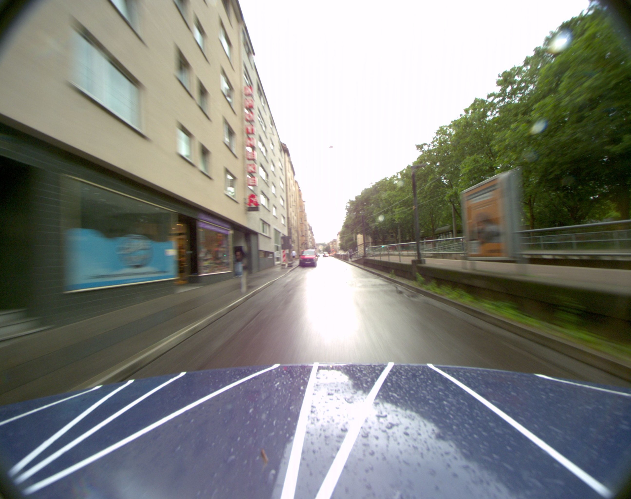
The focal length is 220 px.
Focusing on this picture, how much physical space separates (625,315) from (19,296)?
926 cm

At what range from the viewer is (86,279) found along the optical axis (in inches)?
187

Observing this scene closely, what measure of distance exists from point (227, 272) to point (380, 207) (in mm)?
57095

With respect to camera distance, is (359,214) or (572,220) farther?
(359,214)

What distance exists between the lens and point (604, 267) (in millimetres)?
10244

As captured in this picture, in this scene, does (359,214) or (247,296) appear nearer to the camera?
(247,296)

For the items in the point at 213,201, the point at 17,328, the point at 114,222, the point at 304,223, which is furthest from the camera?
the point at 304,223

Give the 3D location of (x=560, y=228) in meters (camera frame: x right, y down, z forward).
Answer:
(28.51, -2.69, 25.94)

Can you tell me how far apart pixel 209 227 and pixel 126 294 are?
5088 mm

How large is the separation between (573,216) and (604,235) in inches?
178

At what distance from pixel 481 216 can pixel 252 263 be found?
14156 millimetres

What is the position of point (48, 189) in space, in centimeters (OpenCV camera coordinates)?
(-502, -116, 414)

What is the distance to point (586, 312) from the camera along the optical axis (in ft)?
10.3

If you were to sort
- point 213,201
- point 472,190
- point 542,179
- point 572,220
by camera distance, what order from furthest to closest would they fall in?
point 572,220 → point 472,190 → point 542,179 → point 213,201

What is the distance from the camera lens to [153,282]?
21.8ft

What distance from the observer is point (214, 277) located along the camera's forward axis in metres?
10.4

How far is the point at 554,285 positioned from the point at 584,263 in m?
9.02

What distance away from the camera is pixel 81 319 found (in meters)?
4.59

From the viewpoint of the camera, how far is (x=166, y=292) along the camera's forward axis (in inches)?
282

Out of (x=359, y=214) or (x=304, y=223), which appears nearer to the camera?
(x=304, y=223)

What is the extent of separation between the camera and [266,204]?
872 inches

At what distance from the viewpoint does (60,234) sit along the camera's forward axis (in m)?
4.29

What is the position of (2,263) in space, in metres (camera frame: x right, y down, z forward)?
(-5.56, 0.21, 3.91)
